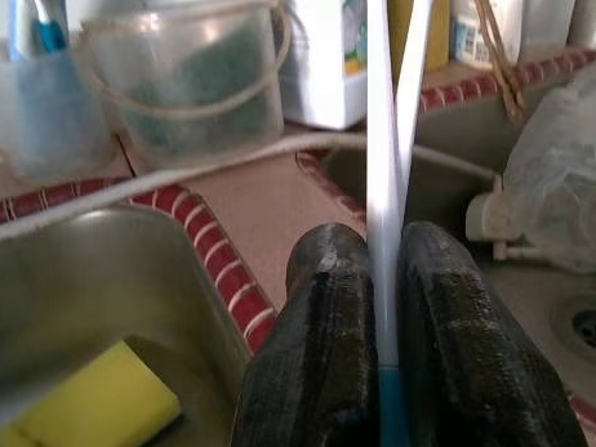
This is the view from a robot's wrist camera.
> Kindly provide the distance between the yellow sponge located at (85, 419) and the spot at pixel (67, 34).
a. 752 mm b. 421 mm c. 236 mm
c
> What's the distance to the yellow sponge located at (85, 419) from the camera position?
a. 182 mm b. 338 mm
b
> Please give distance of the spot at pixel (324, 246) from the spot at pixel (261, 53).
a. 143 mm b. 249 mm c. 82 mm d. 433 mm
b
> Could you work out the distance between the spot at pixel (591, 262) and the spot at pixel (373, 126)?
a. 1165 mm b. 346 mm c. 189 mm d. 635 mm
b
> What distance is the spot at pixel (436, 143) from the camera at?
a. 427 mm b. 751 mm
a
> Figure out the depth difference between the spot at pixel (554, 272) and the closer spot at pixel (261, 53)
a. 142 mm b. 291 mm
a
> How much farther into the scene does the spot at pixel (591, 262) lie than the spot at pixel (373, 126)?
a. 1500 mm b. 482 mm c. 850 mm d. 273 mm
d
